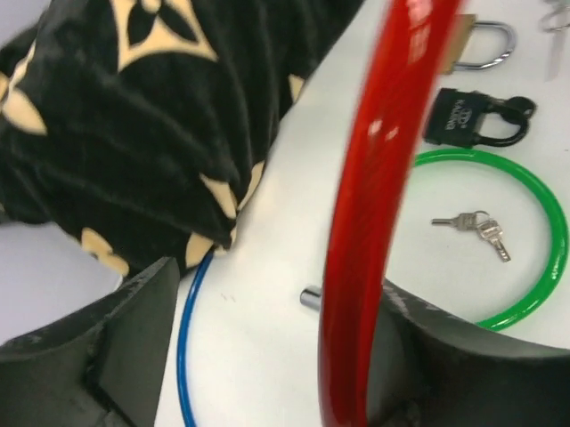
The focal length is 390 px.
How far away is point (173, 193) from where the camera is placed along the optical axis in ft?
1.50

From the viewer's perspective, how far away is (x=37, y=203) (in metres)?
0.45

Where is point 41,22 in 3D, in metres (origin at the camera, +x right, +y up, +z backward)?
(-0.297, 0.233, -0.449)

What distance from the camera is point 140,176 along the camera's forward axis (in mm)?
436

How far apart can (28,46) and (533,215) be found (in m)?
0.58

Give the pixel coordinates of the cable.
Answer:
[371, 205]

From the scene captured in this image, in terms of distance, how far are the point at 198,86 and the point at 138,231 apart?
0.631ft

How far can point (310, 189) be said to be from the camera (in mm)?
493

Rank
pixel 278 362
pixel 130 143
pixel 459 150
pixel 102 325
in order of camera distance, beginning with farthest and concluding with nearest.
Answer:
pixel 278 362 > pixel 130 143 > pixel 459 150 > pixel 102 325

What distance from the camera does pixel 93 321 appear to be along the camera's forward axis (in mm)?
83

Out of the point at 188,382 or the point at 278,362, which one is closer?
the point at 278,362

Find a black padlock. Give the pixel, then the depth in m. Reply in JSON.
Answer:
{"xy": [472, 118], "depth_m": 0.381}

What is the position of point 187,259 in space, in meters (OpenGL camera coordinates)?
(-0.133, -0.062, -0.518)

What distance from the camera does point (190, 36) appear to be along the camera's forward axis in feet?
1.36

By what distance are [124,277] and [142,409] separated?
49.1cm

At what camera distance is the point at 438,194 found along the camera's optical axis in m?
0.40

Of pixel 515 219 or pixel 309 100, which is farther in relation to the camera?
pixel 309 100

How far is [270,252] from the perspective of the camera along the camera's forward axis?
19.81 inches

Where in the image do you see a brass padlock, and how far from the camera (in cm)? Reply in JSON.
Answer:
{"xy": [480, 40], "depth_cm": 41.8}

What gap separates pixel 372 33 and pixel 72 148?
391 mm
